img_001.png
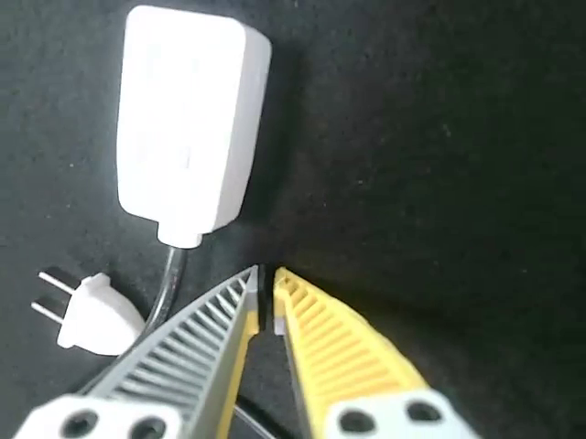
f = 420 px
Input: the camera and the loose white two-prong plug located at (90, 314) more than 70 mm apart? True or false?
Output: True.
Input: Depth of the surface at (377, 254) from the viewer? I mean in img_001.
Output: Maybe 122 mm.
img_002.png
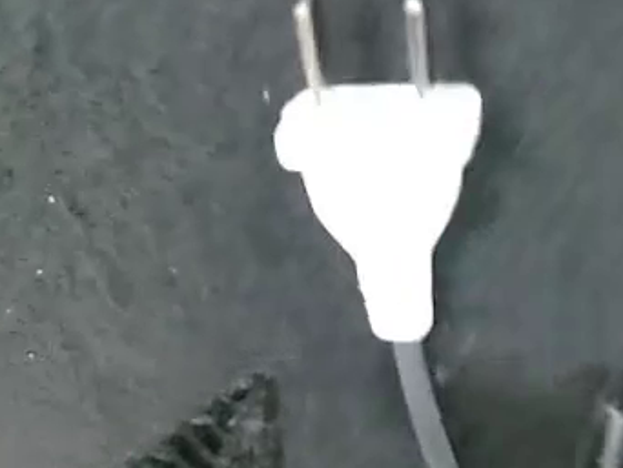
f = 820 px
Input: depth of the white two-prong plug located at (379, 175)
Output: It's 109 mm away.
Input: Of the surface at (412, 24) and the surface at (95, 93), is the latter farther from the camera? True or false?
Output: True.
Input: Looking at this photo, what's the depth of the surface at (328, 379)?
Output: The camera is 144 mm from the surface at (328, 379).
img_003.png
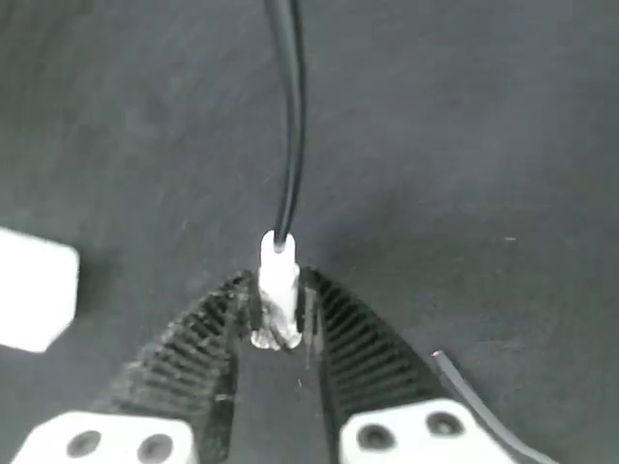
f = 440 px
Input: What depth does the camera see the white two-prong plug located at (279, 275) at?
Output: It's about 131 mm away.
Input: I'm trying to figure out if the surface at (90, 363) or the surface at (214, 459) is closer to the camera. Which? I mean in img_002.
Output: Going with the surface at (214, 459).
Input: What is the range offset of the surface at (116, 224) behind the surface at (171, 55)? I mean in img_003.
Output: It's 22 mm deeper.
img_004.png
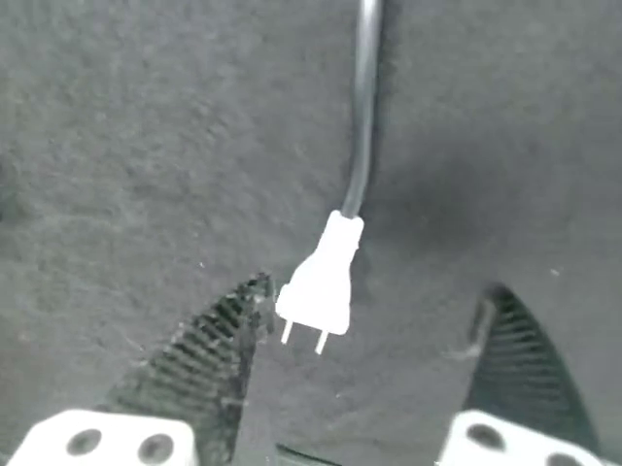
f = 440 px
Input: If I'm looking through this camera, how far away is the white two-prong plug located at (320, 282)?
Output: About 137 mm from the camera.
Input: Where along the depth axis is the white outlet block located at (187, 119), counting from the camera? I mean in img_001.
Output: Roughly 106 mm.
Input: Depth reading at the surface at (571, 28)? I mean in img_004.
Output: It's about 100 mm away.
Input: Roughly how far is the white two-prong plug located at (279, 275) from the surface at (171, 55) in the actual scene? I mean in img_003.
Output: Around 76 mm.
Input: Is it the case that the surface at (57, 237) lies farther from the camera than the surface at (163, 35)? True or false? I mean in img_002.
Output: True.
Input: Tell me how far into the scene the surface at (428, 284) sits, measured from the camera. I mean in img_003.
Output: Its depth is about 171 mm.
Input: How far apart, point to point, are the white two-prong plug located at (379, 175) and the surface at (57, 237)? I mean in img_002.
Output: That's roughly 64 mm.
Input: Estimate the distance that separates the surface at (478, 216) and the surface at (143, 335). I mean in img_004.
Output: approx 134 mm
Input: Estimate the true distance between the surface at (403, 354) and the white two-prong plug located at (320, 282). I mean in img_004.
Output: Looks like 59 mm.
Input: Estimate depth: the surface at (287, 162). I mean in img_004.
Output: It's 126 mm away.
